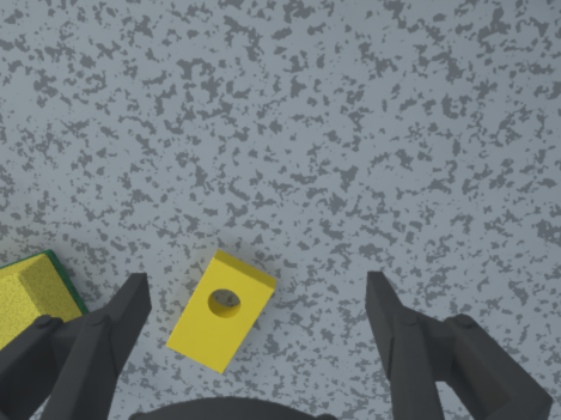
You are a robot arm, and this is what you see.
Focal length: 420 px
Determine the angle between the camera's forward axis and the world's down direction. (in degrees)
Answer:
21
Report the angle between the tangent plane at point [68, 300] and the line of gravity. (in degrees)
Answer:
3
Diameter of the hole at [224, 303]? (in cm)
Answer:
2.1
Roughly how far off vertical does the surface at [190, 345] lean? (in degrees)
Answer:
90
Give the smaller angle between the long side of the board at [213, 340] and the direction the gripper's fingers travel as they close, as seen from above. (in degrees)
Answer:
61
